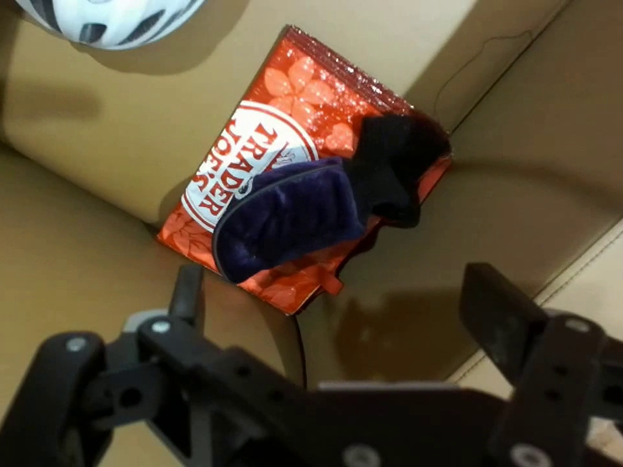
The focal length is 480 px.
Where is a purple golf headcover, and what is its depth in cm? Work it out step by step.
Pixel: (305, 208)
Opposite edges: (215, 229), (441, 155)
Apparent span = sqrt((441 - 215)^2 + (229 - 155)^2) = 238 px
Actual span ≈ 23.8 cm
Depth = focal length * actual span / apparent span = 480 * 23.8 / 238 = 48.0 cm
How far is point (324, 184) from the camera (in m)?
0.435
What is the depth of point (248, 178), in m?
0.513
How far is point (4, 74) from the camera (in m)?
0.497
